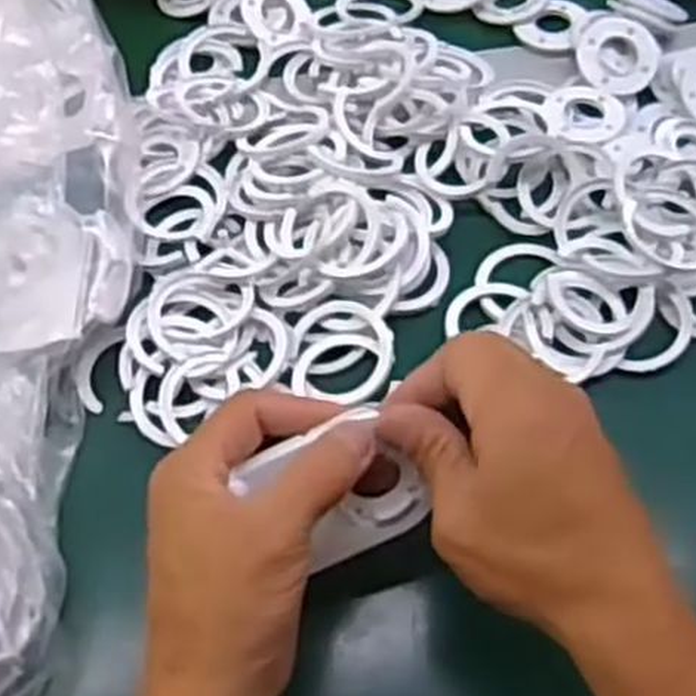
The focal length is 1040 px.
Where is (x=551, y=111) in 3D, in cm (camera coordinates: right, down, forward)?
(10.9, -12.6, 55.3)

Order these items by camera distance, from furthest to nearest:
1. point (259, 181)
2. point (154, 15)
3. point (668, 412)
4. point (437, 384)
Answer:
point (154, 15) → point (259, 181) → point (668, 412) → point (437, 384)

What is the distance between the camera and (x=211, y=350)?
491 millimetres

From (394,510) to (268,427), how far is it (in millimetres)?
61

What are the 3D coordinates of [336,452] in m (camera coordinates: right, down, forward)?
(-0.004, 0.039, 0.384)

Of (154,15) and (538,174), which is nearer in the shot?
(538,174)

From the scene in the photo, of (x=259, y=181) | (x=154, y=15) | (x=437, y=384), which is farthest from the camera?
(x=154, y=15)

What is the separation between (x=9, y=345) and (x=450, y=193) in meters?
0.227

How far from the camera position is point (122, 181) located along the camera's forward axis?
0.537m

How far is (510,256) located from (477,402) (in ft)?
0.559

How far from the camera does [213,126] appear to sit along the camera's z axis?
1.841 ft

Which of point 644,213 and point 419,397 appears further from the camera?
point 644,213

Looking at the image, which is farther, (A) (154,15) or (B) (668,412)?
(A) (154,15)

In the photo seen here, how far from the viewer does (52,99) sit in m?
0.486

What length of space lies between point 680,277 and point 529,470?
0.200m

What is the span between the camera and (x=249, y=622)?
0.366 meters

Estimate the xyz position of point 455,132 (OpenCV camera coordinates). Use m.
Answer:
(0.056, -0.113, 0.544)

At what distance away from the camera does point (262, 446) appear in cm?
40.3

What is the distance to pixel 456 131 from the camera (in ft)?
1.783

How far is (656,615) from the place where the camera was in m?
0.334

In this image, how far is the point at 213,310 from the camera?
509 millimetres

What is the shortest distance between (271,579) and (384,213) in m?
0.205

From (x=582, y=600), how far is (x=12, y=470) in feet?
0.785
